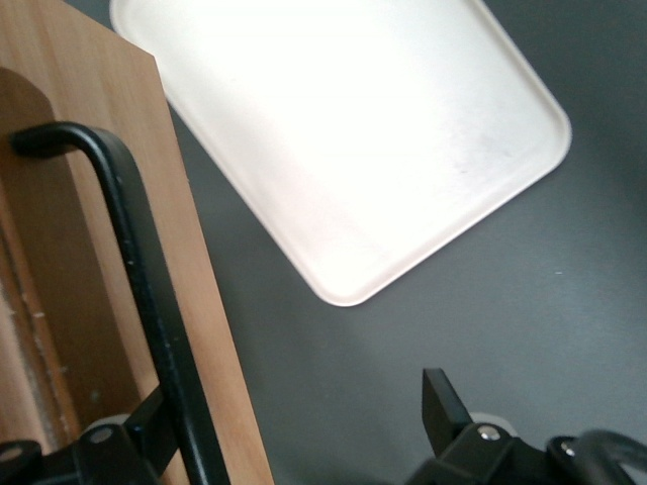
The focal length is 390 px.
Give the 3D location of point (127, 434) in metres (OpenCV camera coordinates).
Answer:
(-0.050, 0.048, 0.097)

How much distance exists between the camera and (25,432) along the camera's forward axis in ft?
0.37

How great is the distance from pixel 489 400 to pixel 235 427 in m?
0.30

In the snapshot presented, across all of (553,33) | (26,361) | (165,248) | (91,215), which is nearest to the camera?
(26,361)

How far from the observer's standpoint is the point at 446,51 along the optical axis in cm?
34.4

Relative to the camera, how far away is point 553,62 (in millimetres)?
333

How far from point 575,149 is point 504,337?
0.18 m

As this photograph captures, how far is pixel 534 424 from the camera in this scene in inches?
15.13

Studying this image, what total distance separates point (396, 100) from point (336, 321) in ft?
0.73

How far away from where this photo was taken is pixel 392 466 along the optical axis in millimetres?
415

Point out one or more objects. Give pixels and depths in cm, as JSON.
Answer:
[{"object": "black bar handle", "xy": [153, 293], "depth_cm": 11.4}]

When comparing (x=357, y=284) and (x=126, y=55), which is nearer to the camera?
(x=126, y=55)

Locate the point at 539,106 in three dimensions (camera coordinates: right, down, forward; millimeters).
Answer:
(186, -120, 340)

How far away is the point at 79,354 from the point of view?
126 millimetres

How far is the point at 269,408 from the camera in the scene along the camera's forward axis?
427 mm

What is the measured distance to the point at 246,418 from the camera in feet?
0.65

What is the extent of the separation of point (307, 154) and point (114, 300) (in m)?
0.26

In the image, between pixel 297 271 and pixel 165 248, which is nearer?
pixel 165 248
